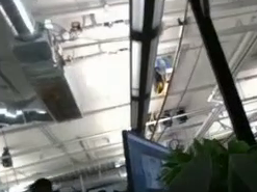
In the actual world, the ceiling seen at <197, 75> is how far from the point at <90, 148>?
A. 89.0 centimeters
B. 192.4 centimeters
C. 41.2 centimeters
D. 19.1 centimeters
B
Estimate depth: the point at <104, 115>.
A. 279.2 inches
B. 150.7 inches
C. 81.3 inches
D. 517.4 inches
B
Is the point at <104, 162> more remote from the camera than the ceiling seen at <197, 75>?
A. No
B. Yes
B
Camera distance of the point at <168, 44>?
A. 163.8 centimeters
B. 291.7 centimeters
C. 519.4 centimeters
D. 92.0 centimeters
B
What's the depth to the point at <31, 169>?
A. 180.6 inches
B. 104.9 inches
A
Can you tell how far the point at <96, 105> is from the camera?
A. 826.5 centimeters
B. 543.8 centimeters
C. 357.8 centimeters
C
